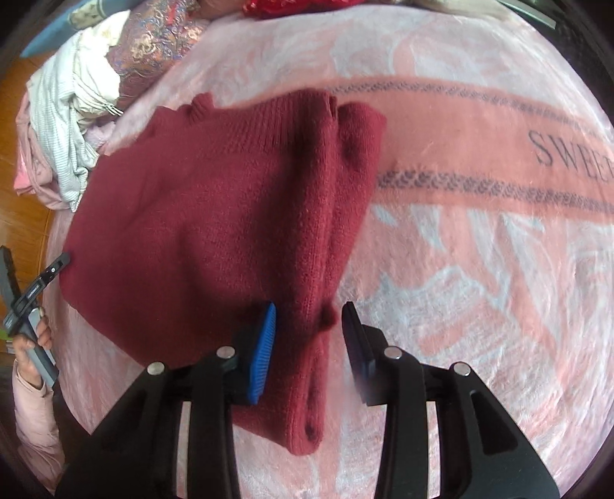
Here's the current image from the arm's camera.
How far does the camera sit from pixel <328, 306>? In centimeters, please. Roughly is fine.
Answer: 14
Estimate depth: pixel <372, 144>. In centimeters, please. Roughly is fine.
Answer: 14
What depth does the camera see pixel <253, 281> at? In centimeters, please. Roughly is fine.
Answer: 14
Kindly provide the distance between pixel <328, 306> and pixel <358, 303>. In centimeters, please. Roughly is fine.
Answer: 2
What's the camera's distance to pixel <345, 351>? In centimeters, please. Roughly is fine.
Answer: 14
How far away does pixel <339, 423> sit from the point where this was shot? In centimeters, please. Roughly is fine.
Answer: 13
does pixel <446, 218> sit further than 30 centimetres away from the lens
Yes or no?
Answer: no
